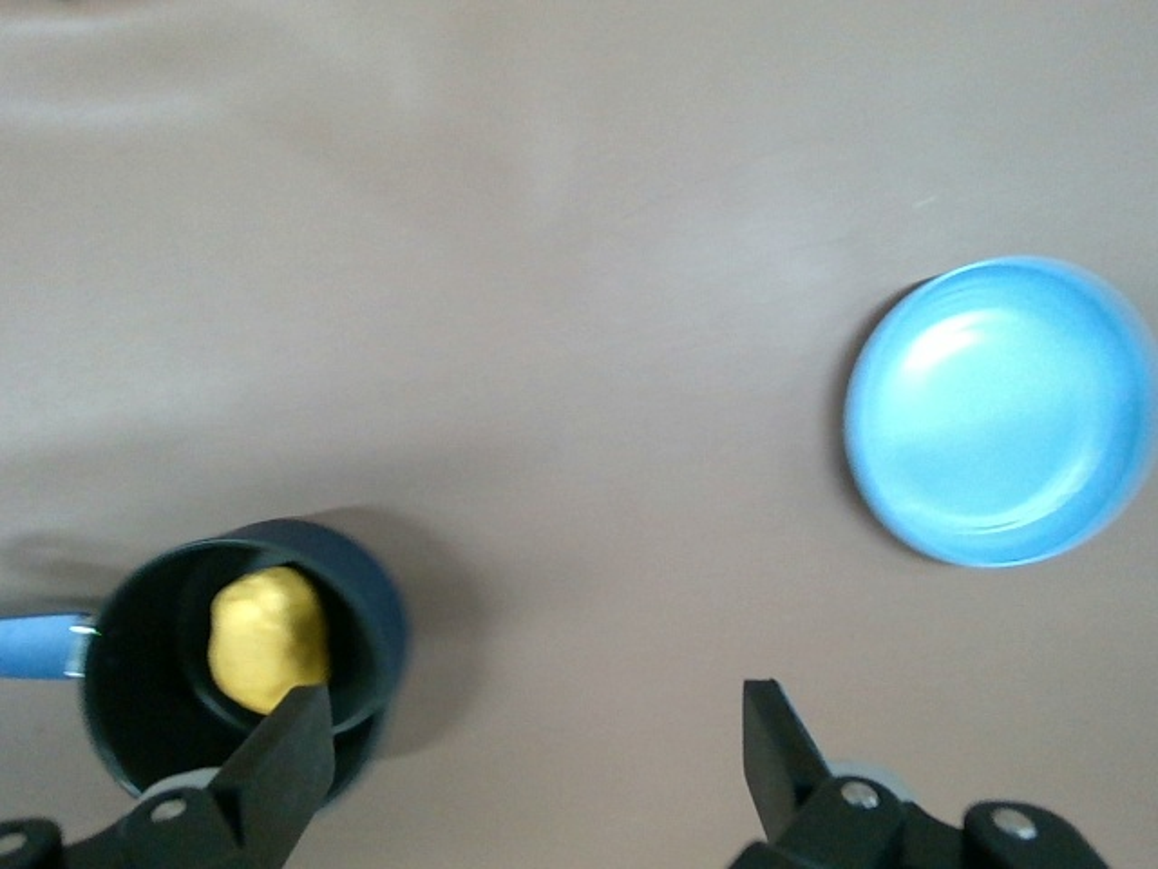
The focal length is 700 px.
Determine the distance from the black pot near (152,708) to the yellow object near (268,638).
A string stretched from the black pot near (152,708) to the yellow object near (268,638) would measure 8.7 centimetres.
